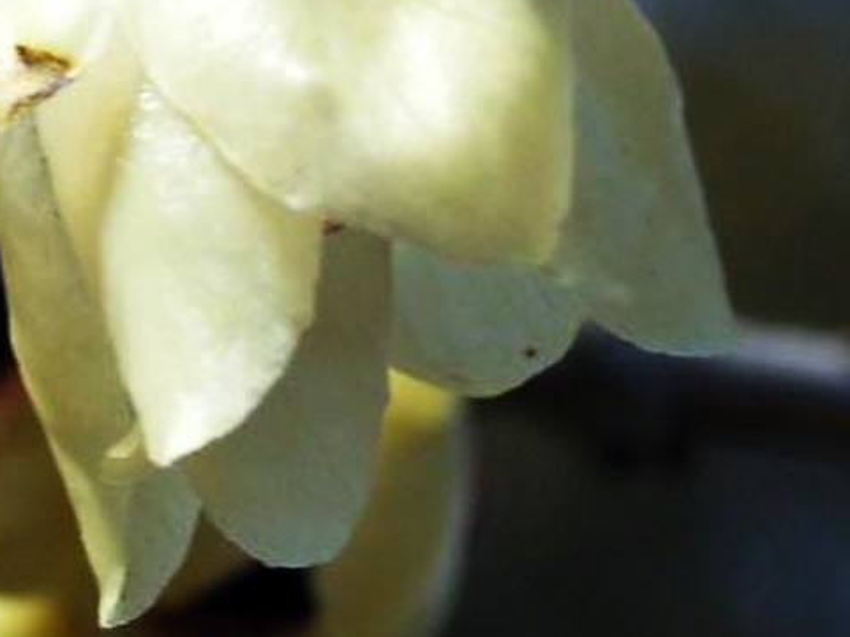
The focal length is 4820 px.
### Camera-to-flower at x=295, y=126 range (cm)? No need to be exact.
Around 12 centimeters.

